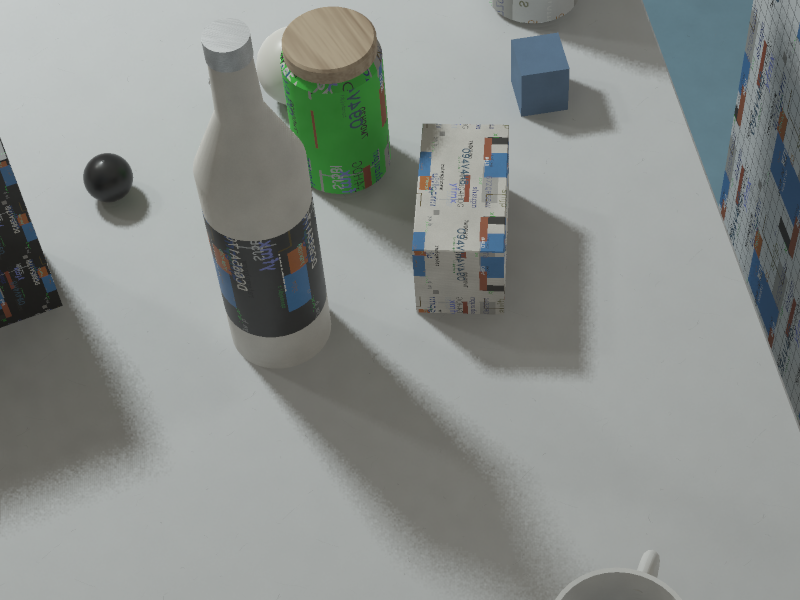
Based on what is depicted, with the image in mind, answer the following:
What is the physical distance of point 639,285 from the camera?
1.20 meters

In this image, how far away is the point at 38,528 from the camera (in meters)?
1.10

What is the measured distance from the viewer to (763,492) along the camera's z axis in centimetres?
108.5

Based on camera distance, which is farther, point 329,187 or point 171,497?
point 329,187

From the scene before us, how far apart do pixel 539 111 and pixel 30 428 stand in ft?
1.60

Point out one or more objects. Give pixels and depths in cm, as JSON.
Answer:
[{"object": "bottle", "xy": [259, 212], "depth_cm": 102.7}, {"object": "jar", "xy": [337, 97], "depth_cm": 117.5}]

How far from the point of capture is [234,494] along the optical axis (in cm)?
110.6

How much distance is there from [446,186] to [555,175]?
0.451 ft

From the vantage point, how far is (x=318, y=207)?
4.142 ft

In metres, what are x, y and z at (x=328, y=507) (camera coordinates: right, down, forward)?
(-0.050, 0.145, 1.096)

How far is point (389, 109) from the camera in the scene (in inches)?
52.13

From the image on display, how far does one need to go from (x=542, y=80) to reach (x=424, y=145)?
5.68 inches

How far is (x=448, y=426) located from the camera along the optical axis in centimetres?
113.1

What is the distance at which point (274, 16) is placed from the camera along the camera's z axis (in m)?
1.40

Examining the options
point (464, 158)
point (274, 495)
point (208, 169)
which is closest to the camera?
point (208, 169)

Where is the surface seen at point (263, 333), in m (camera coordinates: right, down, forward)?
(-0.099, 0.024, 1.134)

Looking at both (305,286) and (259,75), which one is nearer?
(305,286)
